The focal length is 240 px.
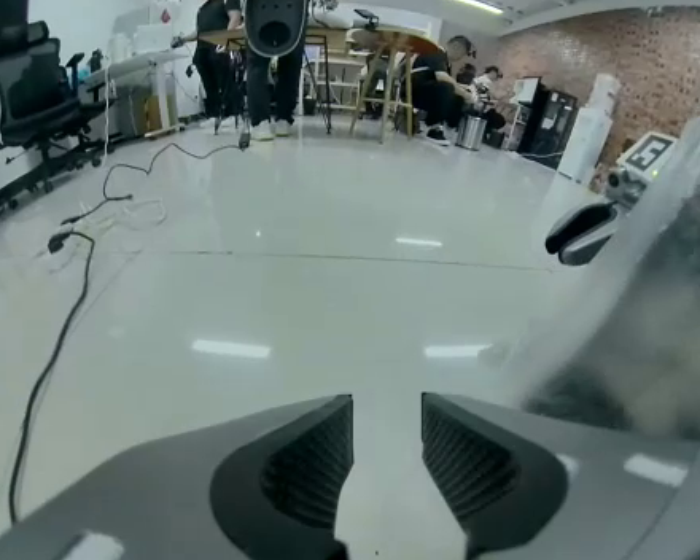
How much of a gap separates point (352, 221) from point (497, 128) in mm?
3998

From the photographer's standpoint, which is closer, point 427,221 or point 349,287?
point 349,287

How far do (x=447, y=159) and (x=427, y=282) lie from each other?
120.1cm

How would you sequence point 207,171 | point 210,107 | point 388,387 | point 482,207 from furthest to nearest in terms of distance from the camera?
point 210,107, point 207,171, point 482,207, point 388,387

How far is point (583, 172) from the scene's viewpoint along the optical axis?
1.749 metres

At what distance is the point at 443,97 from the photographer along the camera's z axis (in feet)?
5.560

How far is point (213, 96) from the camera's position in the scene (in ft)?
11.106

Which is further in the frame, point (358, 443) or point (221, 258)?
point (221, 258)

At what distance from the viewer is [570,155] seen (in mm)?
1822

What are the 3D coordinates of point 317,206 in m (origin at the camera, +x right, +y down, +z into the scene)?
(-0.079, -0.173, 0.557)

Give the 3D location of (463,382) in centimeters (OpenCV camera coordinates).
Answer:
(11.9, 11.2, 22.5)

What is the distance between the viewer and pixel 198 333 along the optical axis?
0.881 ft

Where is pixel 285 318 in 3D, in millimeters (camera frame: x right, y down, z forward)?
(-79, 47, 293)

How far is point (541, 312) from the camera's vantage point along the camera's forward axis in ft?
0.991

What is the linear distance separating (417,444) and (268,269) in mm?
304

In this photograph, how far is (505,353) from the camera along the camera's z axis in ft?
0.818

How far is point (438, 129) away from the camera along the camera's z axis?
1807mm

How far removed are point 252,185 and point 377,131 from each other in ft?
6.087

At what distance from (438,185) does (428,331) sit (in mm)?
667

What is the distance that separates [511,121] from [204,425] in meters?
4.489

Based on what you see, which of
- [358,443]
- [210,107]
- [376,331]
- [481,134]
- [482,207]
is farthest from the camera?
[210,107]

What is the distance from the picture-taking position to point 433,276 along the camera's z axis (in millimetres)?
367

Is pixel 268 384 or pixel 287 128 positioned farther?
pixel 287 128
